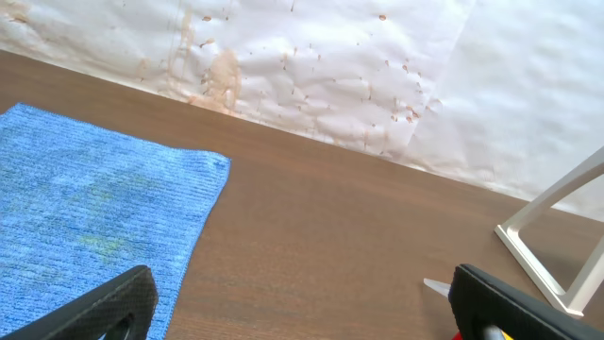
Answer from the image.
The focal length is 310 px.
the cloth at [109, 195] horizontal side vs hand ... Left
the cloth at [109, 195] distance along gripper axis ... 202 mm
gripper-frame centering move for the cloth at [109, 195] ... 217 mm to the left; 98 mm down
